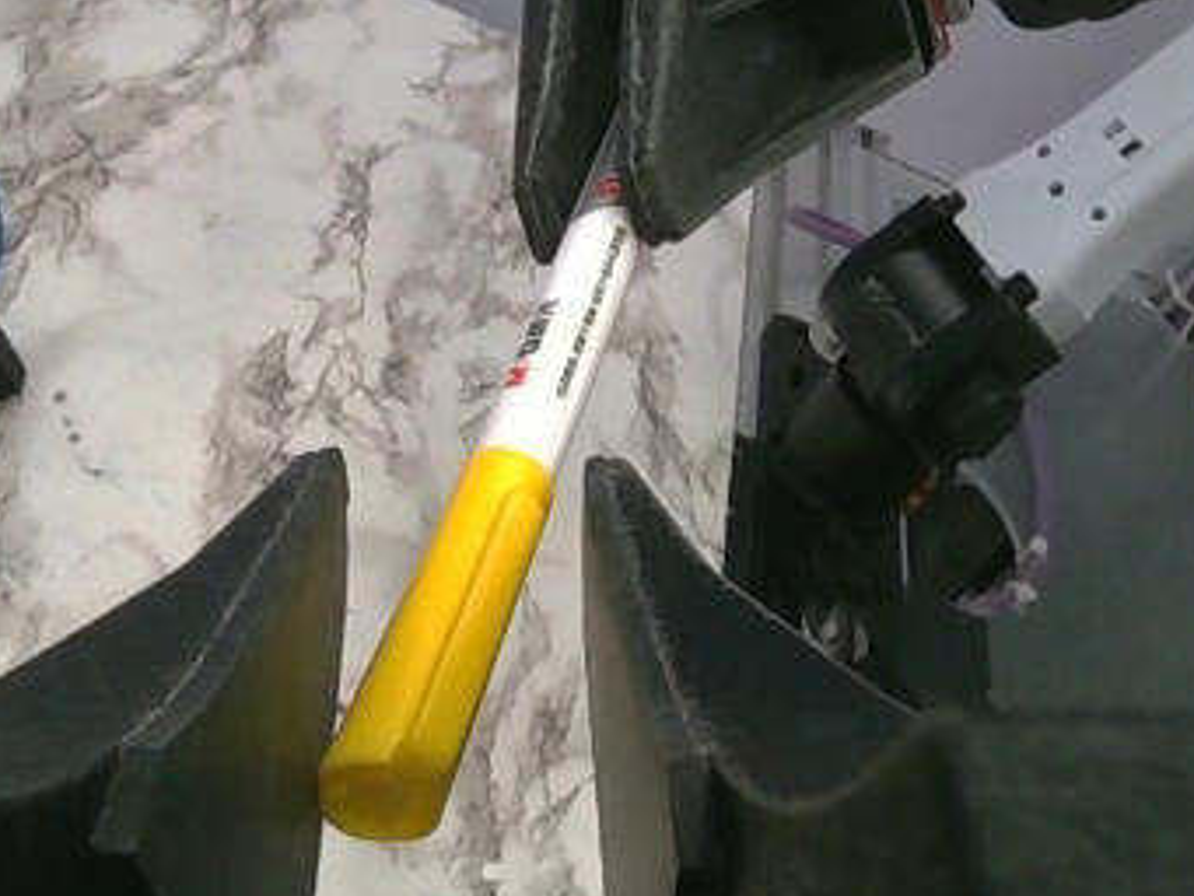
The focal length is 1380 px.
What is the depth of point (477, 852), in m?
0.453
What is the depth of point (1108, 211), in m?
0.504
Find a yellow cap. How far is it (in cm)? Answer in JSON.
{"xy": [386, 771], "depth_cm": 12.2}
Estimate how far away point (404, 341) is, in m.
0.602
